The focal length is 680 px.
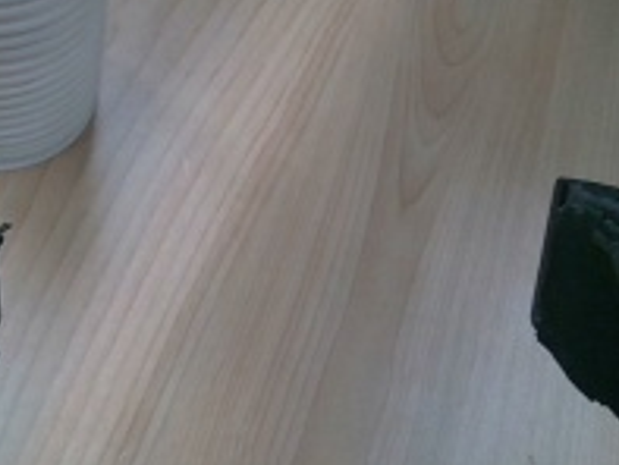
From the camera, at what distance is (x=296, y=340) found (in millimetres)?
226

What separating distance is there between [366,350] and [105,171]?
4.20 inches

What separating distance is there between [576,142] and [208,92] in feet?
0.517

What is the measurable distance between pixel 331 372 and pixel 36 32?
0.449 ft

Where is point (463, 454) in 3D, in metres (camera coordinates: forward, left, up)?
(0.230, -0.047, -0.070)

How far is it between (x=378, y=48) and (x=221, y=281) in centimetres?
12.9

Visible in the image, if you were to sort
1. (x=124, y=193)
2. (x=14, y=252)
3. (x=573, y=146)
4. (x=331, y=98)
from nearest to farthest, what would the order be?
(x=14, y=252)
(x=124, y=193)
(x=331, y=98)
(x=573, y=146)

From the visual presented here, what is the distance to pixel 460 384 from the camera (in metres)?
0.240

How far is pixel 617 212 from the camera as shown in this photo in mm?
82

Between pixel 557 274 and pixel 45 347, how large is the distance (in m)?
0.157

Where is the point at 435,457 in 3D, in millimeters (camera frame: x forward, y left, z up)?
(226, -38, -70)

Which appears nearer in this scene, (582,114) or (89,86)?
(89,86)

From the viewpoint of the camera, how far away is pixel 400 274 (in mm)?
250

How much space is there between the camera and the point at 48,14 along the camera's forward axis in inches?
6.35

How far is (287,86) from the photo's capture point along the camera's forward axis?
0.269 m

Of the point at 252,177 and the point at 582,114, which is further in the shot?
the point at 582,114

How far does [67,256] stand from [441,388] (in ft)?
0.427

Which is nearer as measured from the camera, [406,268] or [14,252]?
[14,252]

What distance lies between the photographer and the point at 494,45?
1.037 ft

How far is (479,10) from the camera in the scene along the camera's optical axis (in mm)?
323

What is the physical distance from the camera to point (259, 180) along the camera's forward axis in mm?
247

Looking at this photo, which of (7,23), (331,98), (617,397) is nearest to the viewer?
(617,397)

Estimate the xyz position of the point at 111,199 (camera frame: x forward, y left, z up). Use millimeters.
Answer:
(224, 67, 11)
